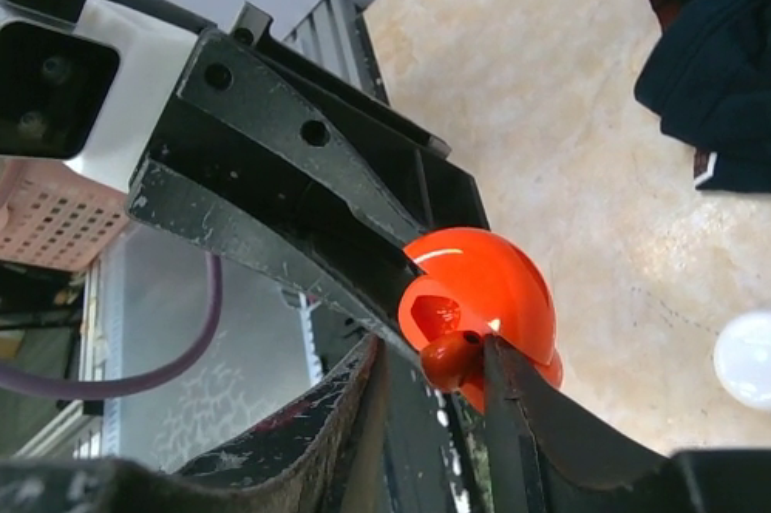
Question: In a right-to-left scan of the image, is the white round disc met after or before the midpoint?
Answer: Before.

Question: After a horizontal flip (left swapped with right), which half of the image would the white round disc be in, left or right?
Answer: Left.

